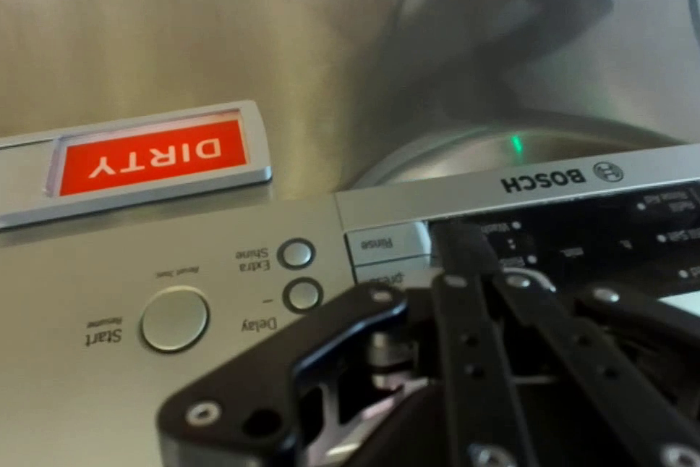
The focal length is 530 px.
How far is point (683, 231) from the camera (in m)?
0.200
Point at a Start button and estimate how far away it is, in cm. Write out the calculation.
Location: (176, 319)
Edge pixels: (140, 319), (210, 319)
Size in the image = 210 - 140 = 70 px
True size ≈ 2.2 cm
Distance = focal length × true size / size in the image = 530 × 2.2 / 70 = 16.7 cm
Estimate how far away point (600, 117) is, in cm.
27.1
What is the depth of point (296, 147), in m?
0.247
